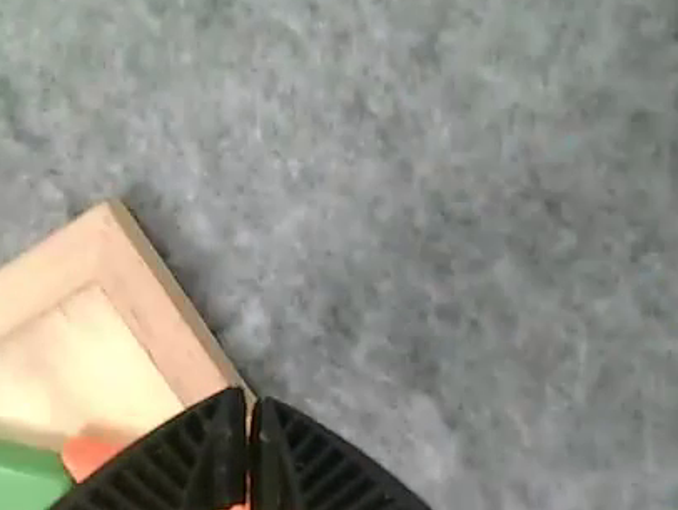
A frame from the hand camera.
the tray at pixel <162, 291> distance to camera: 131 mm
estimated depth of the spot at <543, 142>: 138 mm
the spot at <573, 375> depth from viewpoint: 146 mm
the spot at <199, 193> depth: 136 mm
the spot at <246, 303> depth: 140 mm
